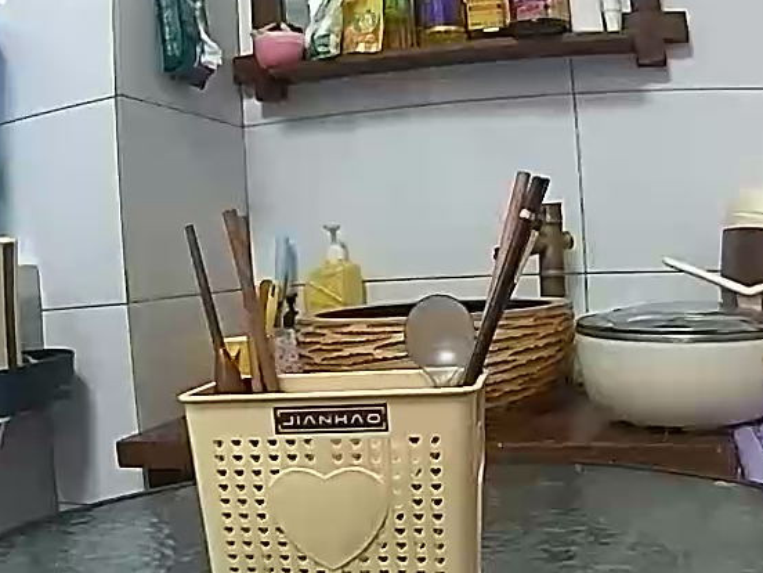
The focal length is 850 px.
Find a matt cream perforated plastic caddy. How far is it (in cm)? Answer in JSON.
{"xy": [337, 489], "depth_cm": 39.2}
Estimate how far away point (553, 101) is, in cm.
131.5
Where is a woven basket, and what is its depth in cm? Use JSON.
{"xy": [353, 339], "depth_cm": 104.5}
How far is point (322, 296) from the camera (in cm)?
142.0
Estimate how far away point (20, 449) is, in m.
1.179
